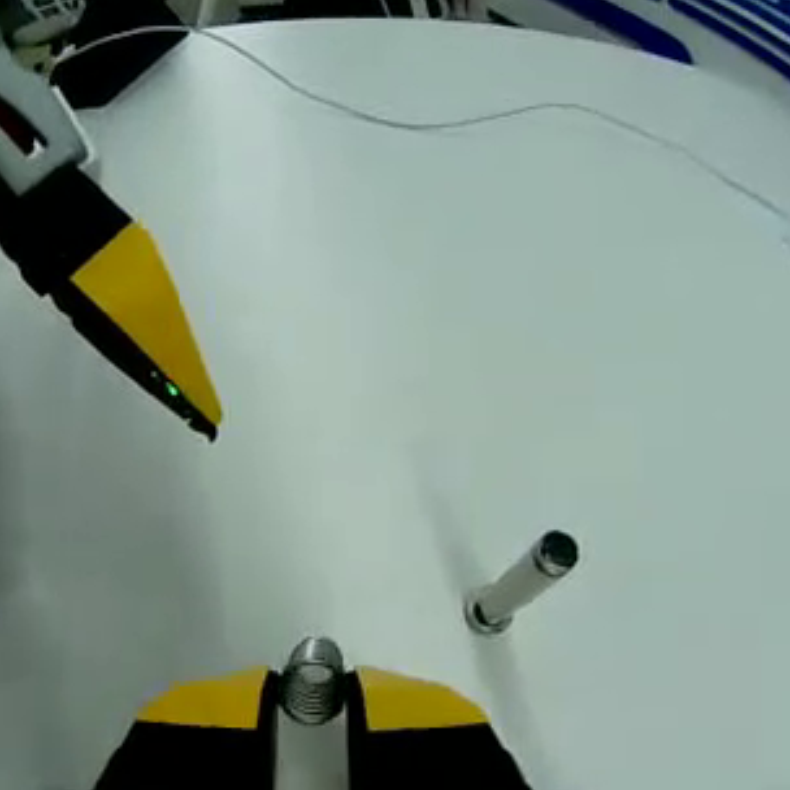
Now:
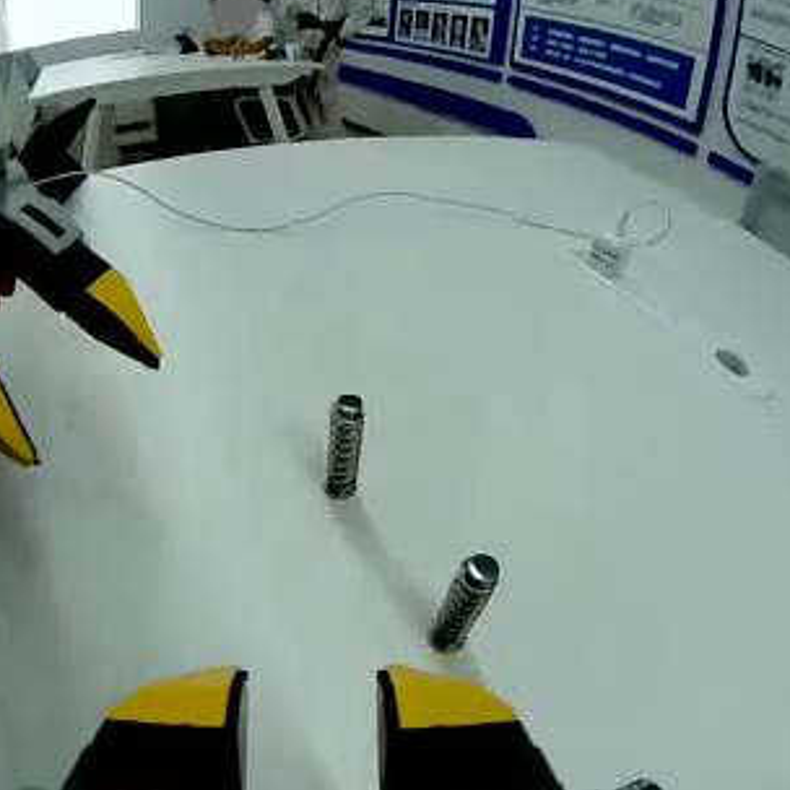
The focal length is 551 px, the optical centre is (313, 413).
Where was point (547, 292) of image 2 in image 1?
[764, 296]
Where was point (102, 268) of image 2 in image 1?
[112, 224]
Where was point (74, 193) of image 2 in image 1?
[166, 54]
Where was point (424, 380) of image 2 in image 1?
[627, 425]
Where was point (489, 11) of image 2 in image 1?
out of view
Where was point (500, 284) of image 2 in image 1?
[714, 272]
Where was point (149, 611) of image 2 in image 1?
hidden
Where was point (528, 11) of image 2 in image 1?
out of view
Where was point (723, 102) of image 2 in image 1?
out of view
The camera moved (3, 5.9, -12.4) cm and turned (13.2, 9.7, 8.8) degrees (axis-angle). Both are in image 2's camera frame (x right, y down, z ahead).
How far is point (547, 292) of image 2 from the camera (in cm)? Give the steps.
Match in image 1: (764, 296)
Lens distortion: too large to triangulate
Depth by eye: about 45.7 cm
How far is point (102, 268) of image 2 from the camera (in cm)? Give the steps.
Match in image 1: (112, 224)
Lens distortion: too large to triangulate
Depth by eye: about 23.0 cm
